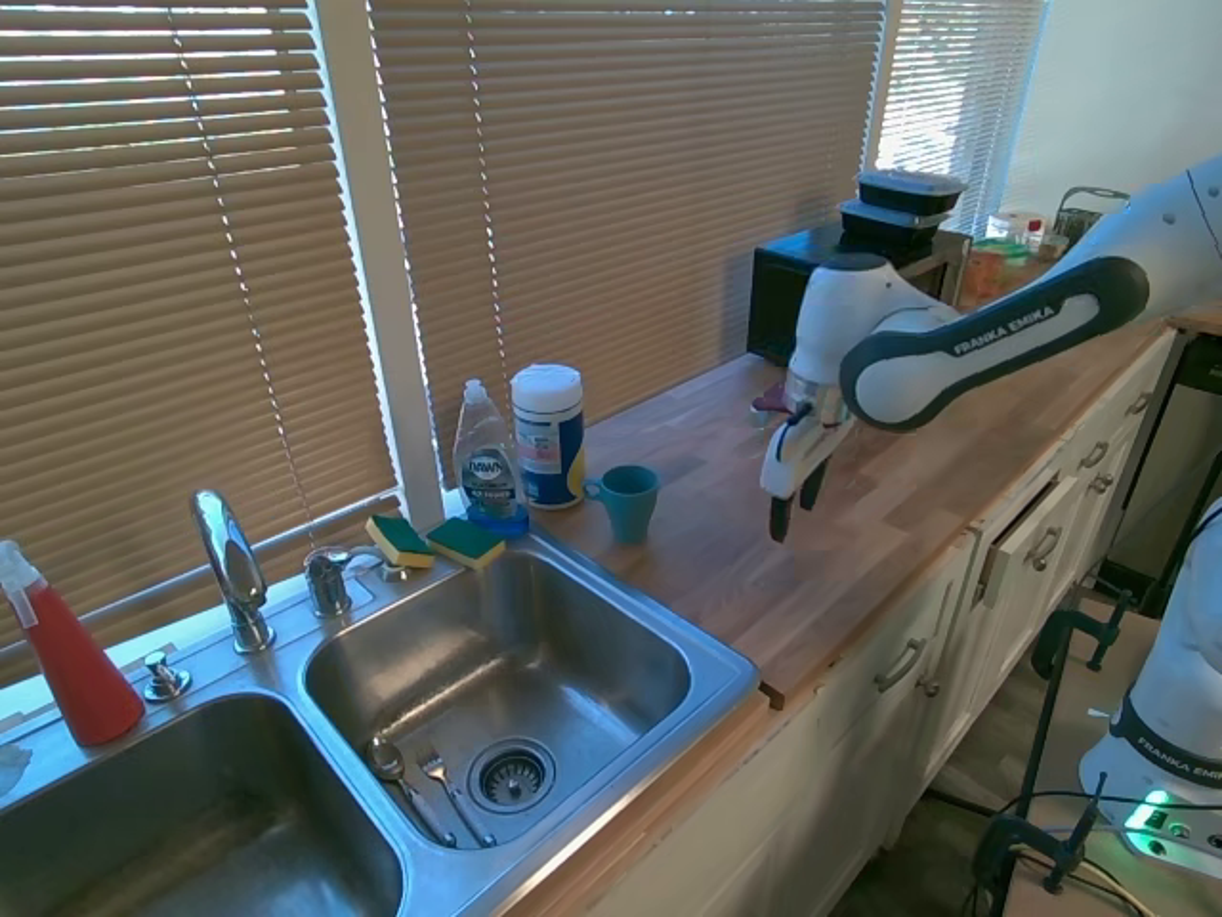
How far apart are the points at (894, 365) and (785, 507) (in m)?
0.263
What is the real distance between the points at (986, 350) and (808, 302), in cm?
20.1
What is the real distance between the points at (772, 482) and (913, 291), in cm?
24.9
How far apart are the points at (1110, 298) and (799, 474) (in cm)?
35.3
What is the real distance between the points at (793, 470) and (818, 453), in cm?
7.3
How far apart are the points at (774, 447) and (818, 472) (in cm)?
16.6
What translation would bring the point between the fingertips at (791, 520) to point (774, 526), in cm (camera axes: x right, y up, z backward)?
-3.2, -0.4, 4.4
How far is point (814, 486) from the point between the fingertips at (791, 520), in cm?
5.4
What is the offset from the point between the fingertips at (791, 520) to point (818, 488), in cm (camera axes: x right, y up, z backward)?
3.6, 4.2, -0.3
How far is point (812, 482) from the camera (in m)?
1.004
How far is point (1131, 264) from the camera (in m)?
0.620
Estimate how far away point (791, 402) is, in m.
0.880
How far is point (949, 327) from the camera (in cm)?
69.2
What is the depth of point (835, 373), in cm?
83.7
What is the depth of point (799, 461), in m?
0.865
